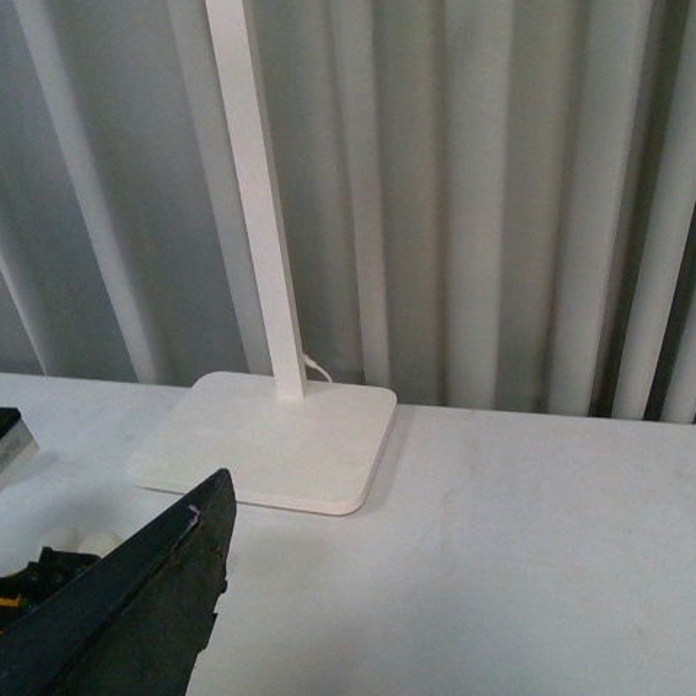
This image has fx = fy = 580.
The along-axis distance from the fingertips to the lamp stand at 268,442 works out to 0.333m.
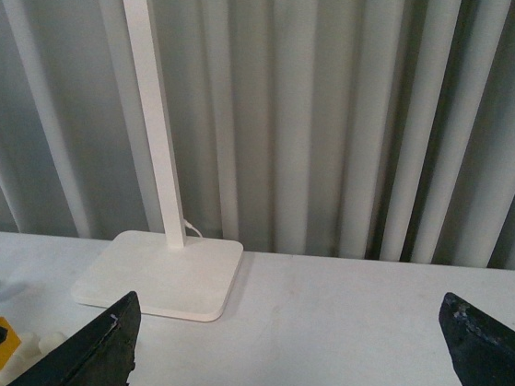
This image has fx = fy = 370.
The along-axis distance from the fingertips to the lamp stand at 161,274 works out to 0.336m.
